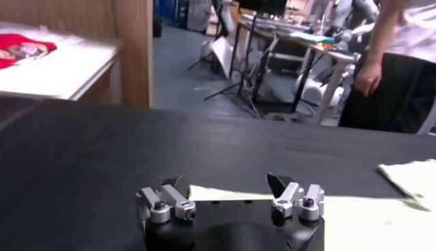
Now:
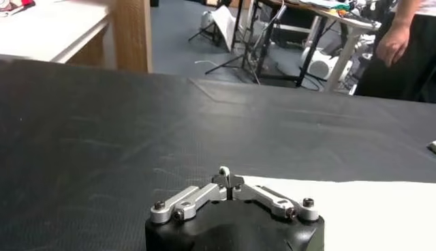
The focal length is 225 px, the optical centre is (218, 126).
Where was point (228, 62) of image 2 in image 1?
[225, 89]
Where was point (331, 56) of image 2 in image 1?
[322, 84]
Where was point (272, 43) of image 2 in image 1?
[268, 70]
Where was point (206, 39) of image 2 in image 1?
[205, 67]
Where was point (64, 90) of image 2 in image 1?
[82, 124]
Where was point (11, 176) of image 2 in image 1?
[48, 190]
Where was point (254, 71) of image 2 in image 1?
[250, 97]
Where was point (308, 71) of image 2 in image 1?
[302, 97]
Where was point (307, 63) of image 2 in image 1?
[300, 90]
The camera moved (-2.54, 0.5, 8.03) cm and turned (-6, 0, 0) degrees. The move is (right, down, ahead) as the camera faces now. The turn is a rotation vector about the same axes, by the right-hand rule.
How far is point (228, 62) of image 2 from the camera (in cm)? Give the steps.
Same point in image 1: (225, 89)
Lens distortion: small
Corrected for the turn = (225, 89) rotated by (6, 0, 0) degrees = (225, 64)
Parallax in x = 225 − 228 = -3 px, too small to triangulate
Estimated depth ≈ 258.7 cm
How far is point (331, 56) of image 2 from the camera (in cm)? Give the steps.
Same point in image 1: (322, 84)
Lens distortion: small
Corrected for the turn = (322, 84) rotated by (6, 0, 0) degrees = (325, 59)
Parallax in x = 325 − 331 = -6 px, too small to triangulate
Estimated depth ≈ 254.4 cm
